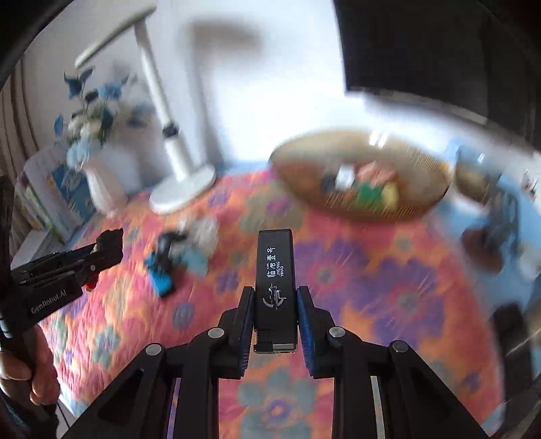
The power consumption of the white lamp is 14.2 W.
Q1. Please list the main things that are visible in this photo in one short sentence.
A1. There are a floral cloth, a brown bowl with items in it, a white lamp, a vase with blue flowers, a dark rectangular object and a black gripper.

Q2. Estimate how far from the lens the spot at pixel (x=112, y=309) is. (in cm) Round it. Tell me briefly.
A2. I'd say 22 centimeters.

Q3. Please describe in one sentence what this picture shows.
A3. A black gripper holds a dark rectangular object above a table covered with a floral cloth, on which a brown bowl of small items, a white lamp and other objects are placed.

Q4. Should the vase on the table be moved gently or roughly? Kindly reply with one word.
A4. Gently.

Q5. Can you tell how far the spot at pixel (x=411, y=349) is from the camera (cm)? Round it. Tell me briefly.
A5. The depth is 6 centimeters.

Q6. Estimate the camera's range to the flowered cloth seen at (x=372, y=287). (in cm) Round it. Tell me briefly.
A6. Roughly 19 centimeters.

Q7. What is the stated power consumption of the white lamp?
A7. 14.2 W

